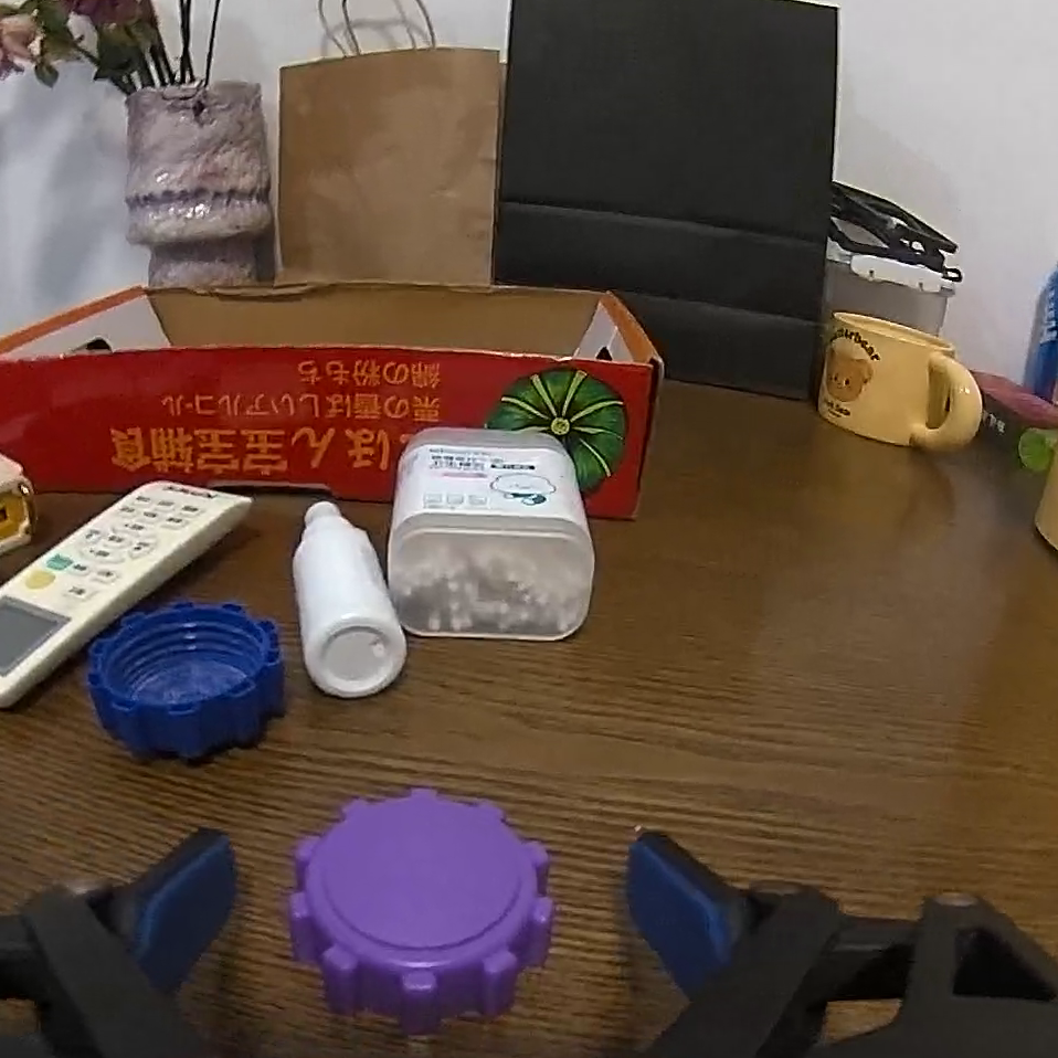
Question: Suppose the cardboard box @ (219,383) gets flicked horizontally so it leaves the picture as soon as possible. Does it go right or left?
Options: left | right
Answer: left

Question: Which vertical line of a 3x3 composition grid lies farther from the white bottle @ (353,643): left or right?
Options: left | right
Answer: right

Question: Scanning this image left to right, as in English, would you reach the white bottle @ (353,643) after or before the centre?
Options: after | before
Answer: before

